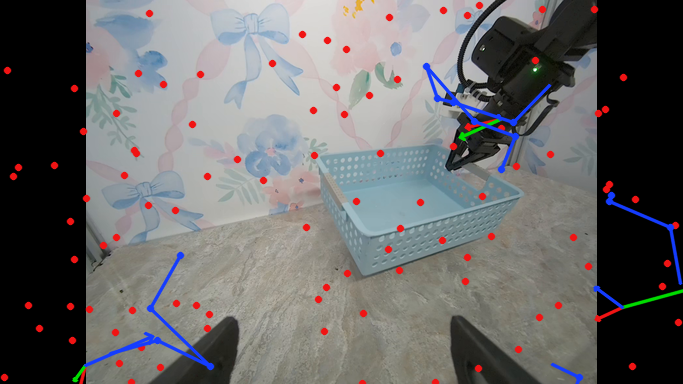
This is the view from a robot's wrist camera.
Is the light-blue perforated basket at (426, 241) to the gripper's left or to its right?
right
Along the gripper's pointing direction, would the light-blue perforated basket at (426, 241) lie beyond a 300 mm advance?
nope
